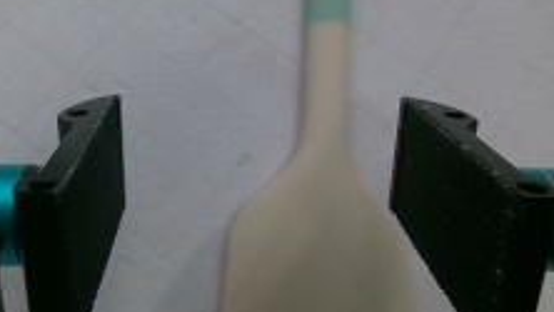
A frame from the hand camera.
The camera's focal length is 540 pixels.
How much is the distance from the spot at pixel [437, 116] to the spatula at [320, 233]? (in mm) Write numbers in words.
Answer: forty-six millimetres
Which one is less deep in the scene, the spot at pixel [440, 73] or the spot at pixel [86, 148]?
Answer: the spot at pixel [86, 148]
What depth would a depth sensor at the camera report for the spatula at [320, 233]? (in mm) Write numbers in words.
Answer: one hundred twenty-eight millimetres
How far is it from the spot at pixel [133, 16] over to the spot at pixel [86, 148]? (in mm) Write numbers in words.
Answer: seventy-two millimetres
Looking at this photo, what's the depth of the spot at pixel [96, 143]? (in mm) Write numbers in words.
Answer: eighty-two millimetres
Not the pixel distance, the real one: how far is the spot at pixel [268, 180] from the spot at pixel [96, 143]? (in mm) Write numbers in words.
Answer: fifty-seven millimetres
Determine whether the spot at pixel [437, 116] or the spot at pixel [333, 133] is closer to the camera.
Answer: the spot at pixel [437, 116]
